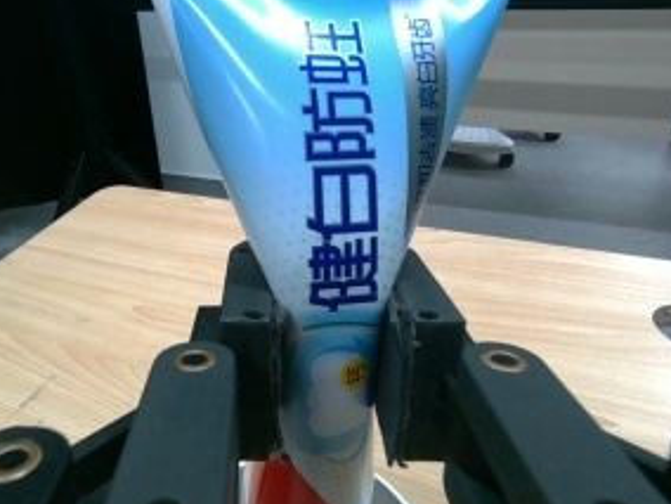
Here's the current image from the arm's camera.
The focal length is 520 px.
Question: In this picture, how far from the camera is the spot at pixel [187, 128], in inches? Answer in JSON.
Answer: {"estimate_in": 63.4}

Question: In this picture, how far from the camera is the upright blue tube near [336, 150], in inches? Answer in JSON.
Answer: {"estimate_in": 3.0}

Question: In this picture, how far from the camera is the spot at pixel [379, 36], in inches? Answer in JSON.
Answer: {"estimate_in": 3.0}

